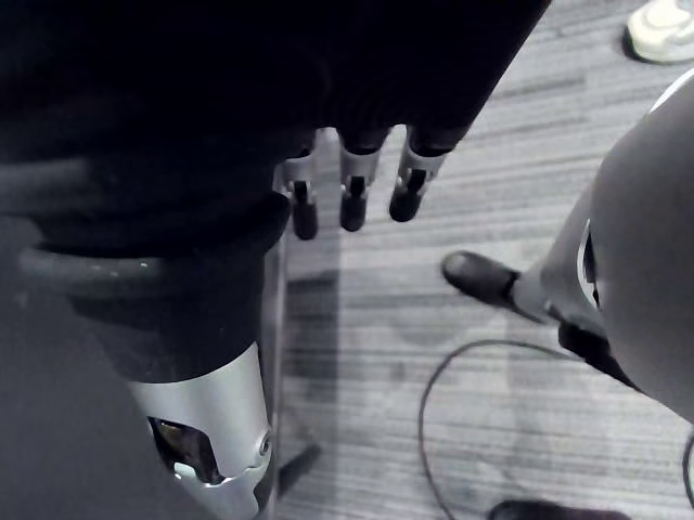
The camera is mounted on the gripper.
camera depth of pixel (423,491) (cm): 53
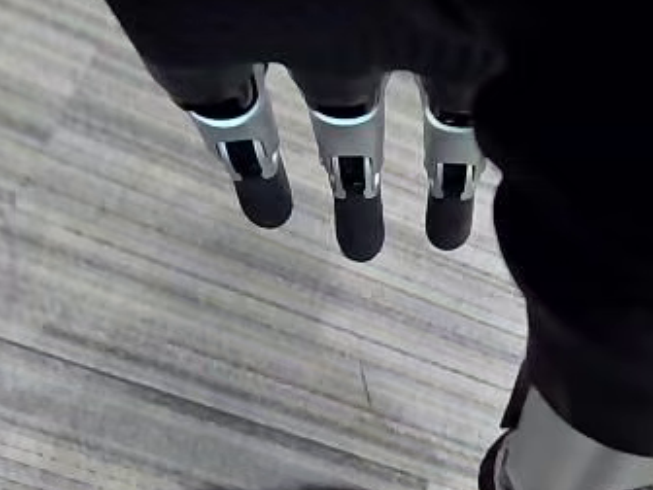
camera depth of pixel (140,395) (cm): 58
